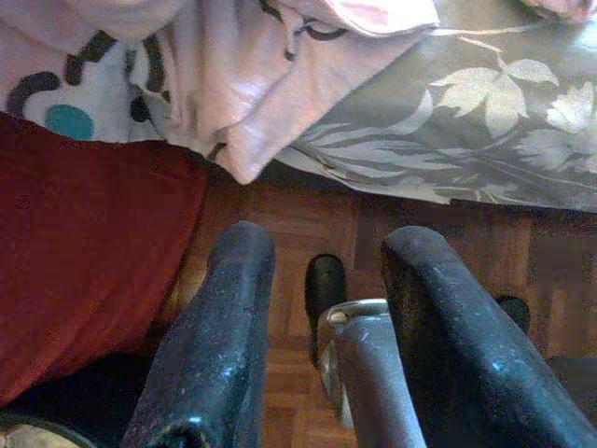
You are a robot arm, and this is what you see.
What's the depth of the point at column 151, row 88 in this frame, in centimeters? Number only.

26.0

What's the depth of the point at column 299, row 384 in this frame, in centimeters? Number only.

65.6

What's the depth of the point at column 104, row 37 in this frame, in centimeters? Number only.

21.0

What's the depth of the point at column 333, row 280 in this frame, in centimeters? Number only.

62.8

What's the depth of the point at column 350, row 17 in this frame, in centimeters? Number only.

21.8

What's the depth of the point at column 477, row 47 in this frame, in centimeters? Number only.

25.5

